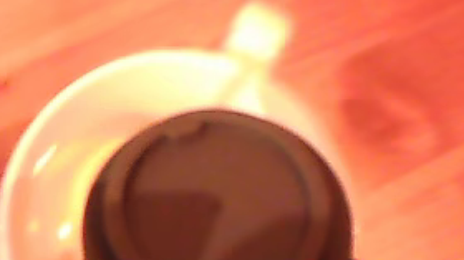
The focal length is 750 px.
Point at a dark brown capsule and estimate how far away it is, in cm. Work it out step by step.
Pixel: (216, 235)
Edge pixels: (83, 238), (352, 238)
Apparent size = 352 - 83 = 269 px
Actual size ≈ 3.4 cm
Depth = focal length · actual size / apparent size = 750 · 3.4 / 269 = 9.5 cm
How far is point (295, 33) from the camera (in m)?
0.273
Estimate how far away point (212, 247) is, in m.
0.092
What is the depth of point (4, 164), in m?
0.248
